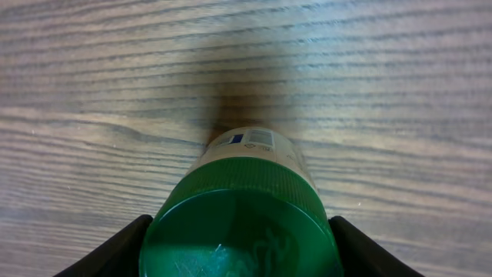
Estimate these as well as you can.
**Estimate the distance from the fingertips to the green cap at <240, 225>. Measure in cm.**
About 2.8 cm

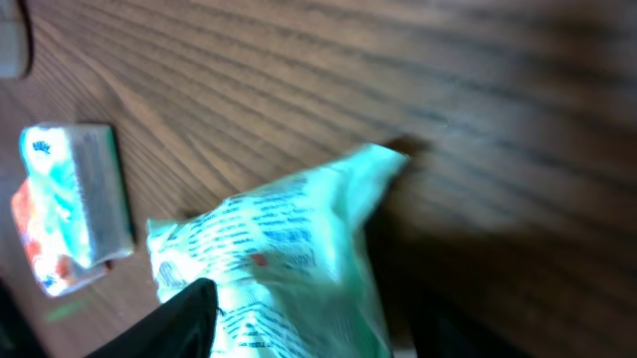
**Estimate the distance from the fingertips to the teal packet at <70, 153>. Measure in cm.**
About 14.5 cm

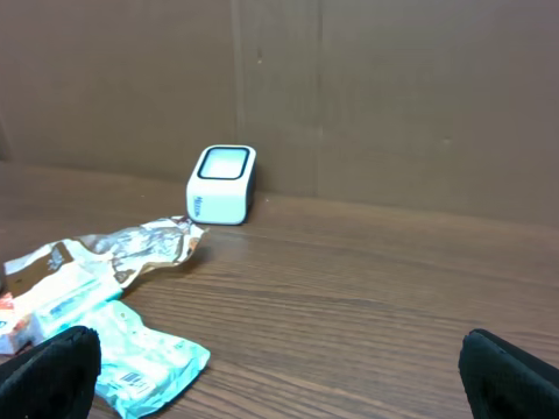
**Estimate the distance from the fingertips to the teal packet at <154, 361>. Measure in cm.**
About 24.0 cm

